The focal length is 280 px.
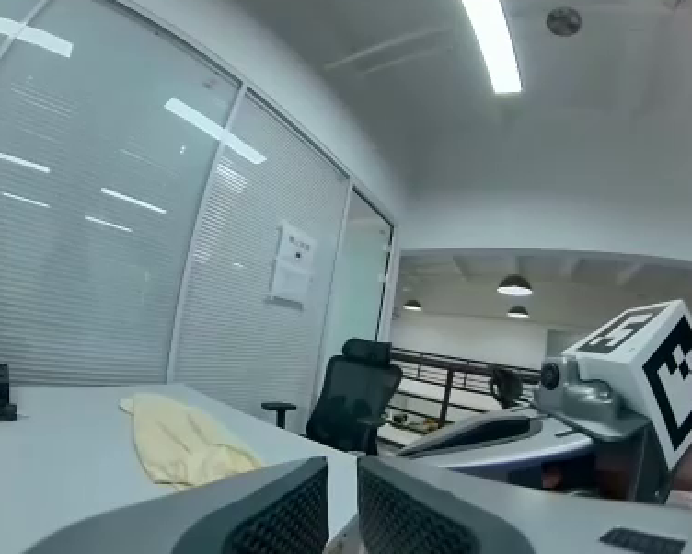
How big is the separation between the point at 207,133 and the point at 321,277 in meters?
1.13

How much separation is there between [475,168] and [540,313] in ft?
7.67

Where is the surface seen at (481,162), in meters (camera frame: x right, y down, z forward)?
(1.398, -1.223, 2.733)

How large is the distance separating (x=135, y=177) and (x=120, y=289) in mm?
467

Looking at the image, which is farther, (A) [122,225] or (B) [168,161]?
(B) [168,161]

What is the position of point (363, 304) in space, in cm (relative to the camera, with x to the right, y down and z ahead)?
(16.0, 24.9, 252.0)

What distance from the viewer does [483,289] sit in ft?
13.39

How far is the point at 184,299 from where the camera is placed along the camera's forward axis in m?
1.15

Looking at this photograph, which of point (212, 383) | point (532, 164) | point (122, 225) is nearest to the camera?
point (122, 225)

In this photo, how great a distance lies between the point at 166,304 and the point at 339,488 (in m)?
1.04

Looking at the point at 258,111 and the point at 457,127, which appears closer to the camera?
the point at 258,111

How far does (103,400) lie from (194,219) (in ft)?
2.81

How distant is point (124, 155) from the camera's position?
93.1cm

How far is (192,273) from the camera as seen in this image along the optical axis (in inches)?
47.00

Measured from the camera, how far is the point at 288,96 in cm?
167.4

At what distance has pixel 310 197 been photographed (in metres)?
1.87

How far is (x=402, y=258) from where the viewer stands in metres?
3.20

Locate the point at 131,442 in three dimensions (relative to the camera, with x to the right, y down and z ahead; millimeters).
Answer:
(-505, 369, 473)

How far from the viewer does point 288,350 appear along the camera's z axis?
168.5cm

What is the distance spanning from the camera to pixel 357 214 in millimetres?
2411

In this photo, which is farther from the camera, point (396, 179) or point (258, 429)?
point (396, 179)

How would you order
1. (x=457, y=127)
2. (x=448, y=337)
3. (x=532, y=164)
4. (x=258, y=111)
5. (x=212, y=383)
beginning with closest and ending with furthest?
(x=212, y=383) < (x=258, y=111) < (x=532, y=164) < (x=457, y=127) < (x=448, y=337)

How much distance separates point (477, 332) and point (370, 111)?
10.944 ft
